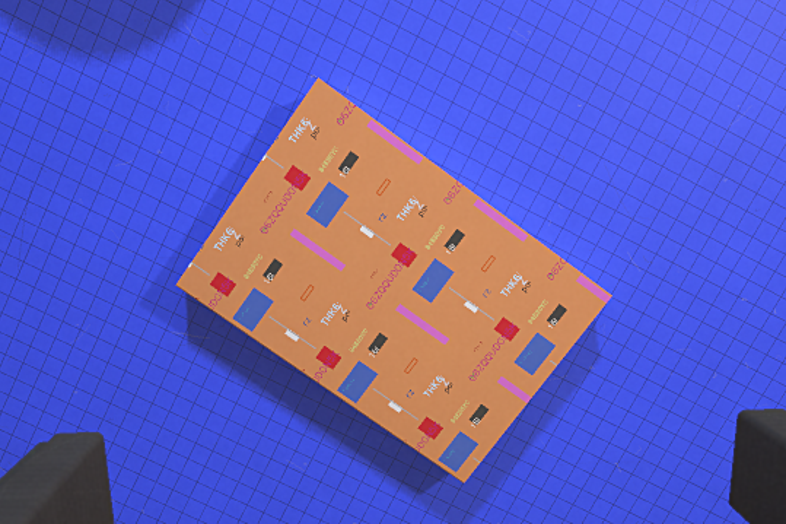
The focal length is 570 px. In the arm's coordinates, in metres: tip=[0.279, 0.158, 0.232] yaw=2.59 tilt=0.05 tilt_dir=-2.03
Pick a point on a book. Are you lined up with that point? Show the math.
Book: at (391, 283)
Going straight down, the gripper lands at: (372, 261)
Gap right in the image ≈ 0.011 m
Gap up in the image ≈ -0.014 m
Image right, in the arm's axes = (cos(yaw), sin(yaw)) = (cos(2.59), sin(2.59)) = (-0.852, 0.524)
Image up, in the arm's axes = (-sin(yaw), cos(yaw)) = (-0.524, -0.852)
Move = gap right · image right + gap up · image up = 0.011 · (-0.852, 0.524) + (-0.014) · (-0.524, -0.852) = (-0.002, 0.018) m
New position = tip + move = (0.279, 0.158) + (-0.002, 0.018) = (0.277, 0.176) m
Length of the move = √((-0.002)² + 0.018²) = 0.018 m
Lined up (within 0.02 m)? 0.018 < 0.02, so yes
